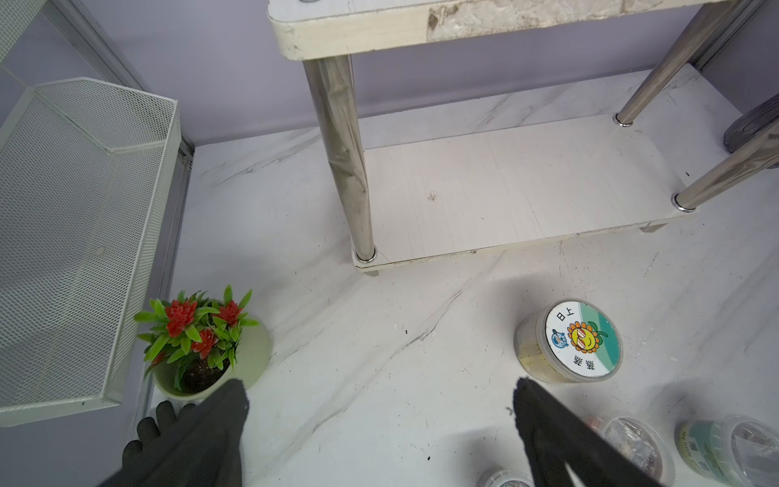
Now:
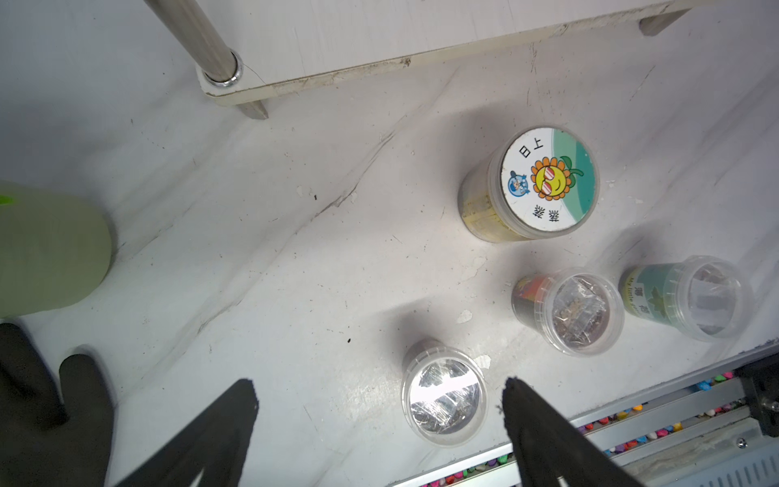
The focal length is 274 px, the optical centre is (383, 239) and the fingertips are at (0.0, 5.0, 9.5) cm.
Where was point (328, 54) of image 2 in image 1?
[426, 246]
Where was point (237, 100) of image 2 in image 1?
[369, 269]
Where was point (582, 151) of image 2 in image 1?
[603, 319]
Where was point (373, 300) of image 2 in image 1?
[449, 423]
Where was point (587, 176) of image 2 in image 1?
[611, 337]
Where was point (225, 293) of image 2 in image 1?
[336, 400]
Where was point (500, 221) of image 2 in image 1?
[550, 365]
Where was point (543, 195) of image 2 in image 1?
[579, 349]
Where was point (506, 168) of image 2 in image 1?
[549, 326]
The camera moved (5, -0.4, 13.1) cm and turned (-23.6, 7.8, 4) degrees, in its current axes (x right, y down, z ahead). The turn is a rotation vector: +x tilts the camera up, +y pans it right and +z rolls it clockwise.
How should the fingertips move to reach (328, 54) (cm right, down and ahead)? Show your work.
Same point in image 1: (426, 246)
Lens distortion: small, but non-square pixels can throw off triangulation
Estimated depth ≈ 22.4 cm
Right of the camera ≈ -4.5 cm
Down from the camera ≈ -14.2 cm
From the fingertips = (right, down, depth) − fingertips = (-4.5, -14.2, 22.4) − (0.0, 5.0, 9.5) = (-4.5, -19.2, 12.9) cm
Between the fingers? no
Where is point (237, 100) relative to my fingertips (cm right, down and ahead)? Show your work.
Same point in image 1: (369, 269)
Lens distortion: small
With the camera's turn undone = (369, 269) rotated by (23.6, -7.8, -4) degrees = (327, 155)
Shift in x = 327 − 237 = 90 px
Pixels from centre = 327 − 383 = -56 px
Depth = (focal length × move right − pixels from centre × move ahead) / shift = (274 × 5 − (-56) × 13.1) / 90 = (1370 − (-733.6)) / 90 = 2103.6 / 90 = 23.4 cm
Right of the camera ≈ -12.5 cm
Down from the camera ≈ -11.1 cm
From the fingertips = (right, down, depth) − fingertips = (-12.5, -11.1, 23.4) − (0.0, 5.0, 9.5) = (-12.5, -16.1, 13.9) cm
Between the fingers? no
